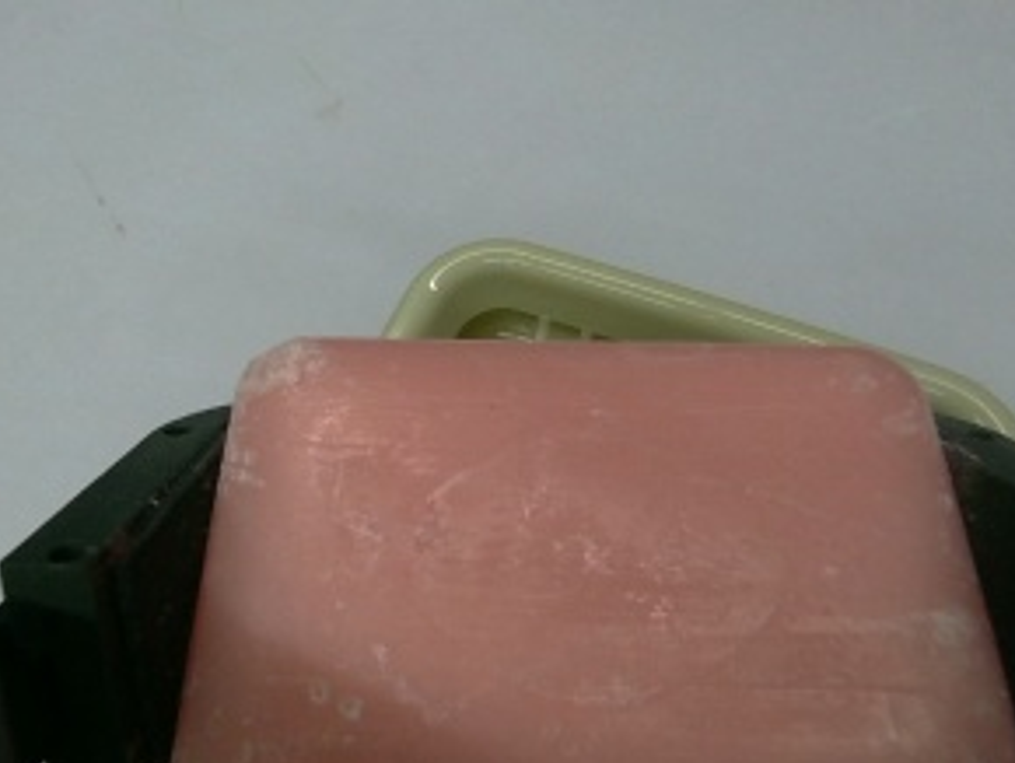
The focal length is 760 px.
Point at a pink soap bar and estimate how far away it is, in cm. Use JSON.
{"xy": [593, 600], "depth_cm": 6.6}
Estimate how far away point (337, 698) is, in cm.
6.3
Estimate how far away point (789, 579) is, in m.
0.07
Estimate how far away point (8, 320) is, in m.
0.21
